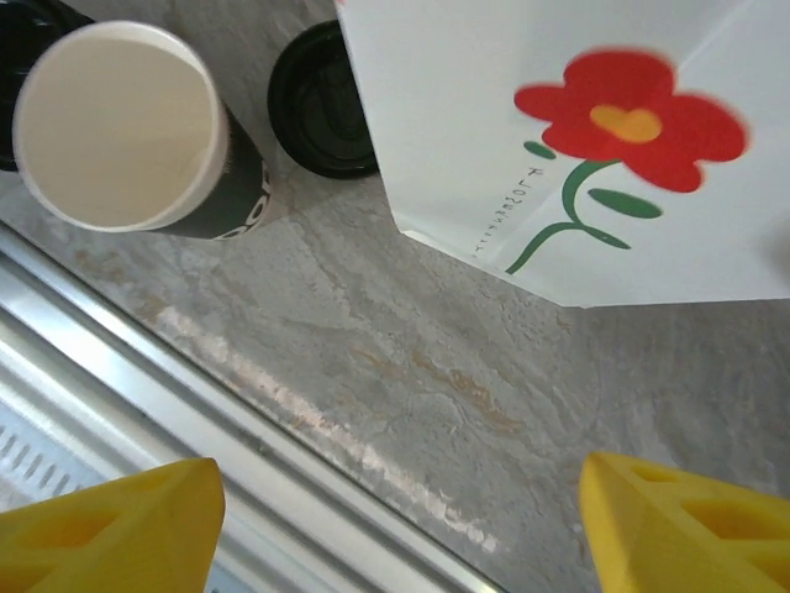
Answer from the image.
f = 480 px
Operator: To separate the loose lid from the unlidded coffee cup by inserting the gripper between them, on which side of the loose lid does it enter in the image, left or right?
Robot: Left.
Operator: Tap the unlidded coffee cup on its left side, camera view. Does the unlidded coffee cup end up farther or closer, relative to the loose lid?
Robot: Closer.
